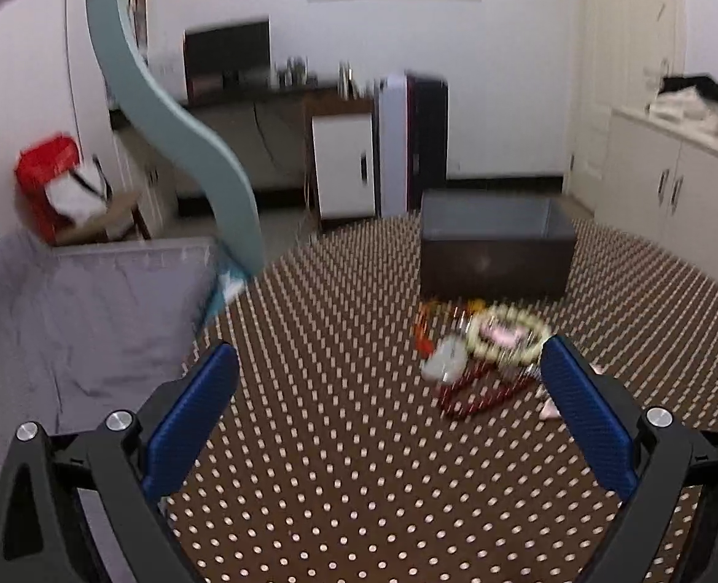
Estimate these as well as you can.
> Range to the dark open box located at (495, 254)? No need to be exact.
31 cm
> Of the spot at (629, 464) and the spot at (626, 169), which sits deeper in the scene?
the spot at (626, 169)
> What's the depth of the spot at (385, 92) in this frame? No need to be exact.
151 cm
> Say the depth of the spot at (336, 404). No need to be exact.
26 cm
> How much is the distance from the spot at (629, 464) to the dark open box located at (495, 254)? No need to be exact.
27 cm
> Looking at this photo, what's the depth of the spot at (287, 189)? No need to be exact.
228 cm
